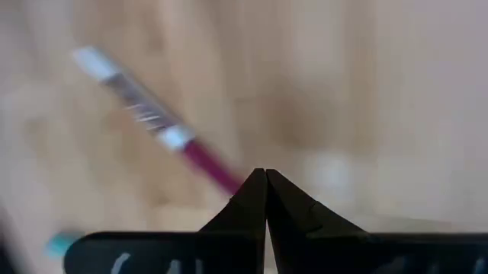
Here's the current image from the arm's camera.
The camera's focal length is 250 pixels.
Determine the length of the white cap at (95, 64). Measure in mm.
29 millimetres.

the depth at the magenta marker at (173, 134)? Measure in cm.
15.4 centimetres.

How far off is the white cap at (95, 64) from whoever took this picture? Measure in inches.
6.2 inches.

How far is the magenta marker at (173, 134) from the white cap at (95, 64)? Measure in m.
0.068 metres.

